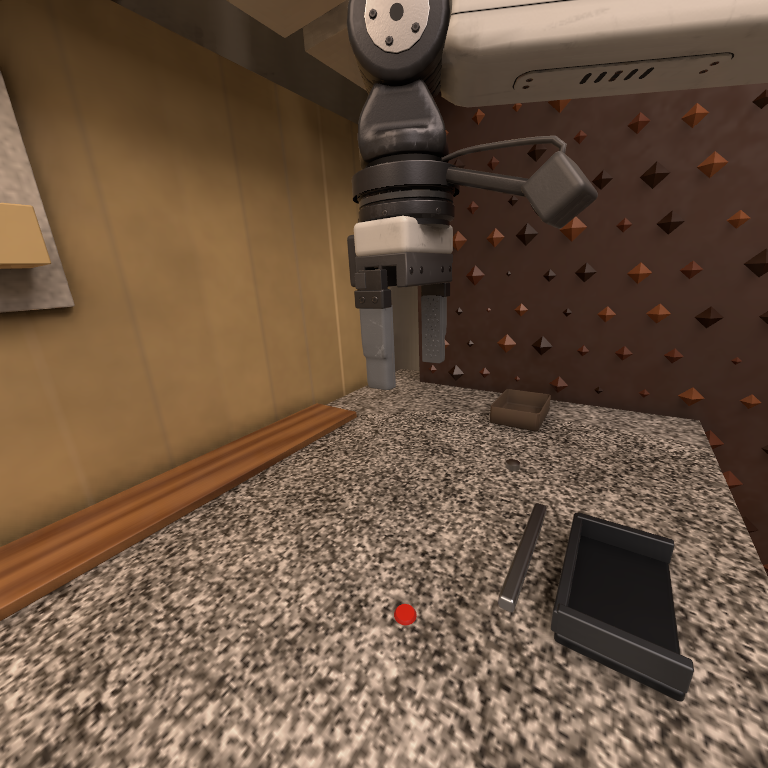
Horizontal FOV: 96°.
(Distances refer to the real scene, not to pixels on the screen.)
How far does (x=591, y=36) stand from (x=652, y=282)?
68.1 cm

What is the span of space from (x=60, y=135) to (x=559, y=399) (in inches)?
39.78

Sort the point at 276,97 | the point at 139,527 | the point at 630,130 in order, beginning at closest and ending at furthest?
the point at 139,527 < the point at 630,130 < the point at 276,97

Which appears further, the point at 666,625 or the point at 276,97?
the point at 276,97

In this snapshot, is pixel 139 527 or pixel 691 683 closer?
pixel 691 683

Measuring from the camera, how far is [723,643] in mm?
299

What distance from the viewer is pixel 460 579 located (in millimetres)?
375

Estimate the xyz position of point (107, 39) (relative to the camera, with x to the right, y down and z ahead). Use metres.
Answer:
(-0.383, -0.477, 0.479)

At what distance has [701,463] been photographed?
56.2 centimetres

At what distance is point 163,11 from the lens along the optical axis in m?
0.65

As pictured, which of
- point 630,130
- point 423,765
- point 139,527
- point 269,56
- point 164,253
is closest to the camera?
point 423,765

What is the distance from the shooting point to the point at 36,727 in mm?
268

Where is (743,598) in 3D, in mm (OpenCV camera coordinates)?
(351, 209, 338)

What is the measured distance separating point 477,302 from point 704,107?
504 mm

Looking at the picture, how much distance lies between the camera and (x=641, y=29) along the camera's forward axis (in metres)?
0.17

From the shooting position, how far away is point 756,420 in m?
0.66

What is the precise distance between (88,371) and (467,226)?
2.688 ft

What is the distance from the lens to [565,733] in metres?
0.25

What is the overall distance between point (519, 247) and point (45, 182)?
836mm

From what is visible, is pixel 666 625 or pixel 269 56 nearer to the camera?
pixel 666 625

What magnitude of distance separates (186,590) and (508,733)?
335 millimetres

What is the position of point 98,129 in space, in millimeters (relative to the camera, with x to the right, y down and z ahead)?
(-399, -356, 484)

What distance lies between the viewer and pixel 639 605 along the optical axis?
32.4cm
